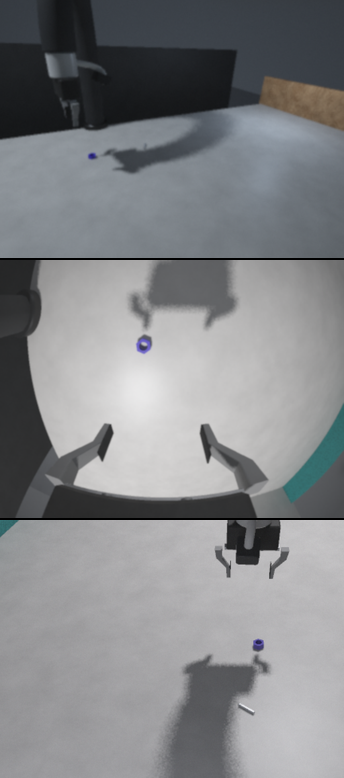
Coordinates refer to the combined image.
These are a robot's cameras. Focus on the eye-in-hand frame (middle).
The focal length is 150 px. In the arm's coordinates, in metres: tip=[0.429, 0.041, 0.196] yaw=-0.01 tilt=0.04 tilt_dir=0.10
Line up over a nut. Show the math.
Nut: pixel (143, 350)
Spot straight below the gripper: (158, 373)
Gap right in the picture ~ -0.020 m
Gap up in the picture ~ 0.038 m
Picture right, in the arm's axes = (cos(yaw), sin(yaw)) = (cos(-0.01), sin(-0.01)) = (1.000, -0.010)
Picture up, in the arm's axes = (-sin(yaw), cos(yaw)) = (0.010, 1.000)
Move = gap right * picture right + gap up * picture up = -0.020 * (1.000, -0.010) + 0.038 * (0.010, 1.000) = (-0.020, 0.038) m
Goal = tip + move = (0.429, 0.041) + (-0.020, 0.038) = (0.409, 0.079) m
Distance to move = sqrt((-0.020)**2 + 0.038**2) = 0.043 m
Lined up before moving (within 0.02 m)? 0.043 >= 0.02, so no
